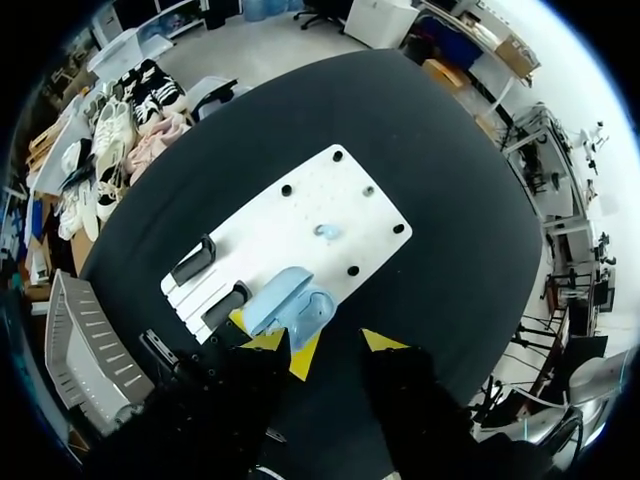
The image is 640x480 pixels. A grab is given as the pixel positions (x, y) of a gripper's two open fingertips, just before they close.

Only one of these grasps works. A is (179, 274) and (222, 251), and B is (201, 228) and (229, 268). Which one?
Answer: B

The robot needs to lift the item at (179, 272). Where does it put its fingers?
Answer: [[190, 248], [210, 277]]

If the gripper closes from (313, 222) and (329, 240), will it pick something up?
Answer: Yes

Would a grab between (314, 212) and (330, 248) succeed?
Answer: Yes

